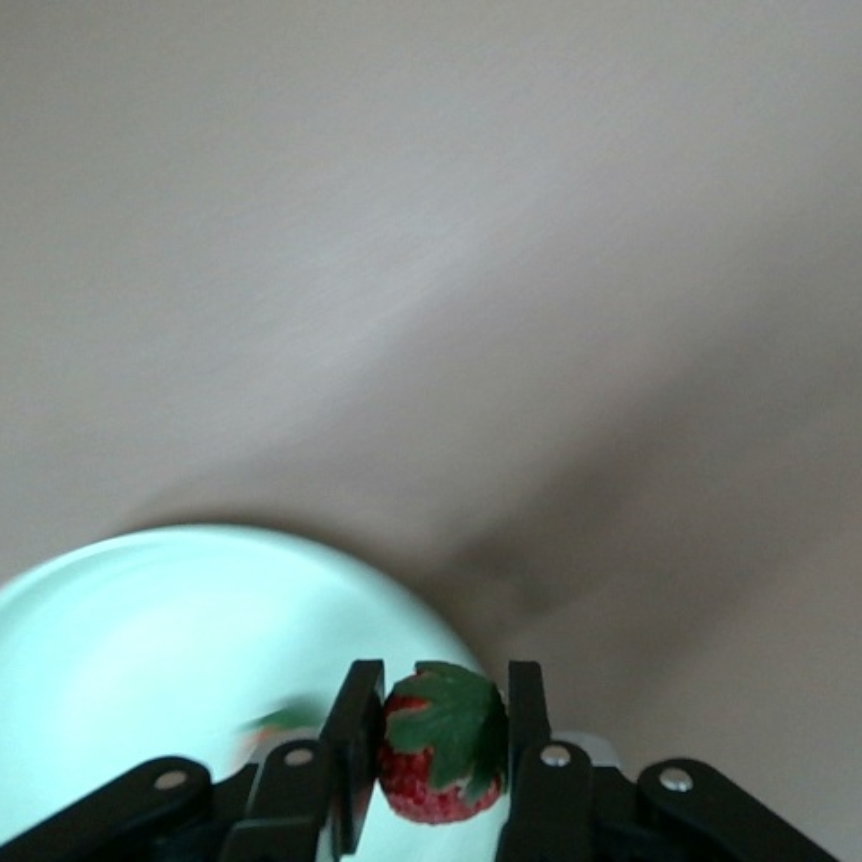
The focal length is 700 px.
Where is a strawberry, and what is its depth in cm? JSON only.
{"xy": [440, 747], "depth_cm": 13.5}
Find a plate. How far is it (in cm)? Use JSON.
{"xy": [105, 667], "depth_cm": 24.0}
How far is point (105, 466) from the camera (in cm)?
23.5
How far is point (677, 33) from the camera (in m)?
0.218
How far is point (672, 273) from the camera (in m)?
0.229
